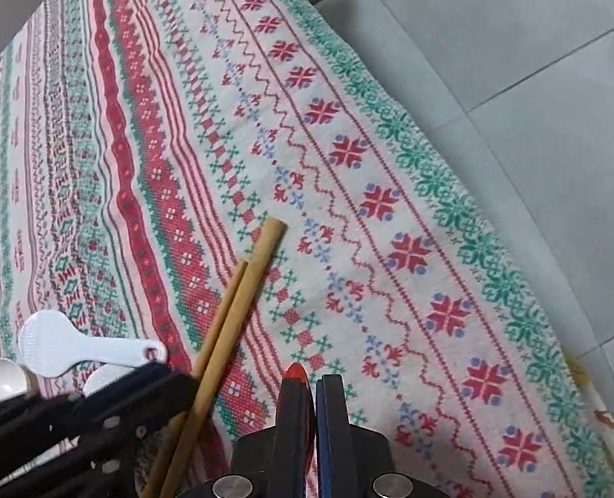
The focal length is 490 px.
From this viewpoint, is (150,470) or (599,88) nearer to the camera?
(150,470)

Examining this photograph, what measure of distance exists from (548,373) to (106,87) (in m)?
0.338

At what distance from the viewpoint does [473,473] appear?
0.506 ft

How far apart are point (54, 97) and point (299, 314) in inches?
12.70

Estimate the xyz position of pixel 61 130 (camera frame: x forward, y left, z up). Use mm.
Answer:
(352, 198, 97)

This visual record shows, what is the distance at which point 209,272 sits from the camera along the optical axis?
23.3cm

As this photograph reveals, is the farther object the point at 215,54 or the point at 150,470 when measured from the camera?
the point at 215,54

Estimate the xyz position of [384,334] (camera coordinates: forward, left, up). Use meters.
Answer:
(0.184, -0.030, -0.033)

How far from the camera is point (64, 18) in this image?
0.419 m

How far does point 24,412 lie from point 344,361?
0.158 m

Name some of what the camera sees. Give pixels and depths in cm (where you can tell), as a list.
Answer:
- rice paddle (73, 339): 27.2 cm
- chopsticks (237, 303): 21.7 cm
- white spoon (8, 379): 29.1 cm
- red spoon (294, 375)
- tablecloth (309, 113): 22.5 cm

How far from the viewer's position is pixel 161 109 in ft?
0.947

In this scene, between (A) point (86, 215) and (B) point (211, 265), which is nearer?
(B) point (211, 265)

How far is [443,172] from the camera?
19.1 cm

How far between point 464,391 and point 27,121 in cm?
43.0

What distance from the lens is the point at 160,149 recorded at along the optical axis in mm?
275

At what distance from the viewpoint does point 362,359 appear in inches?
7.34

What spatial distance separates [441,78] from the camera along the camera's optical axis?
552mm
